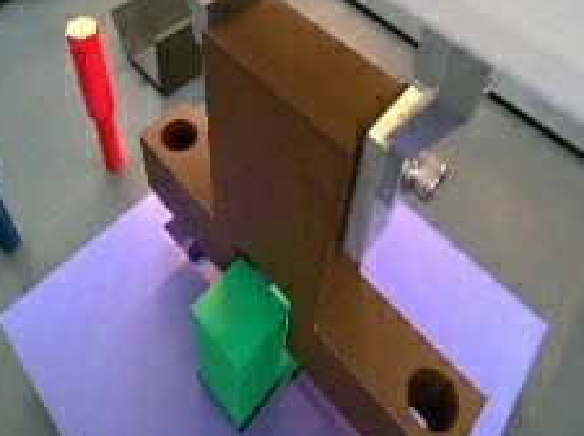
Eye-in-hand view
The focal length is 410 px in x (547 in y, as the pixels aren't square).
Does the red peg stretch wider than 0.051 m? Return a boolean.
Answer:
false
I'd like the distance from the camera to the red peg. Answer in metres. Roughly is fine.
Answer:
0.30 m
Report the depth value at the green block. Answer in metres. Roughly is fine.
Answer:
0.17 m
